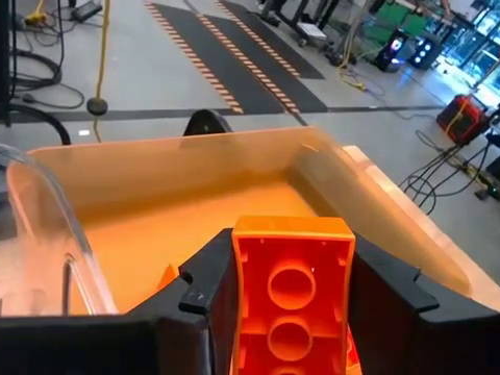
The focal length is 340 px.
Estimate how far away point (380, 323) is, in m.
0.071
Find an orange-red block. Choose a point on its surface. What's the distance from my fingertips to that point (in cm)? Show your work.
Where the fingertips would meet: pixel (286, 250), depth ≈ 11.0 cm
Orange-red block: pixel (295, 250), depth ≈ 8.6 cm
Ahead = object depth - fingertip depth = 8.6 - 11.0 = -2.4 cm
Right of the fingertips ≈ 0.0 cm
Down from the fingertips ≈ -0.4 cm
Distance = √(ahead² + right² + down²) = √((-2.4)² + 0.0² + (-0.4)²) = 2.4 cm
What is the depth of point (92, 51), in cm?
188.3
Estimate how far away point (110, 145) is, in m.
0.184
